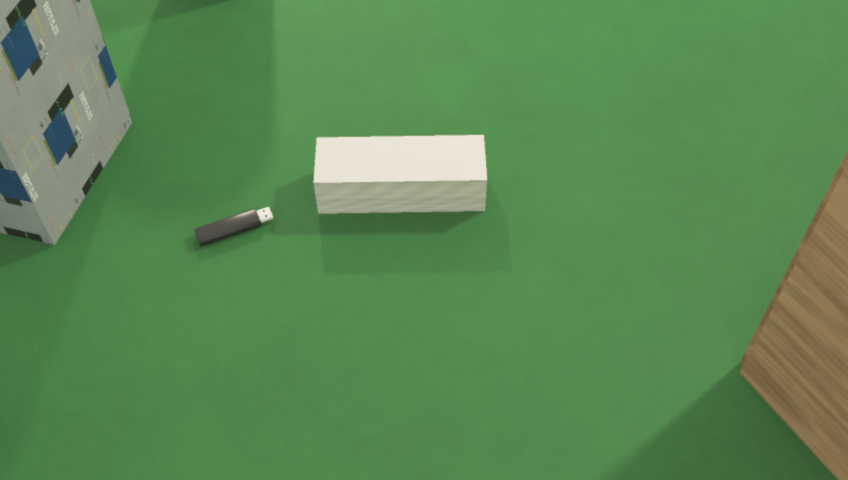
> Is pixel <812, 265> further back in the scene than the block located at <400, 174>?
no
> Check which of pixel <830, 202> and pixel <48, 181> is farther from the camera.
pixel <48, 181>
> Q: distance between pixel <120, 46> and the block located at <400, 174>? No need to be exact.
approx. 0.21 m
> distance pixel <63, 337> and the plug located at <232, 226>
No need to be exact.
approx. 0.10 m
